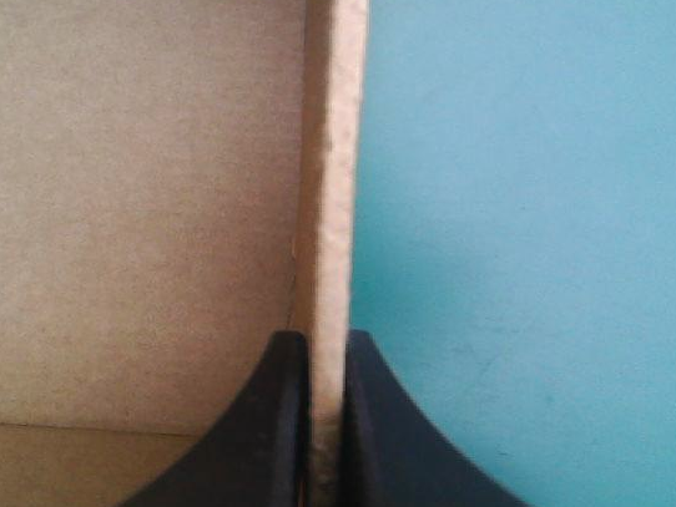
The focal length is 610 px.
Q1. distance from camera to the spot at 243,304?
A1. 7.4 in.

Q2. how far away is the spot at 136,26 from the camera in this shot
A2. 6.8 in.

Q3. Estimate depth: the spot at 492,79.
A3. 7.3 in.

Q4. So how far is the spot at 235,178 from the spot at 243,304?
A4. 1.5 in.

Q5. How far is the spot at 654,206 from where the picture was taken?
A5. 7.6 in.

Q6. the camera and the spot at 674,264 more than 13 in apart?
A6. No.

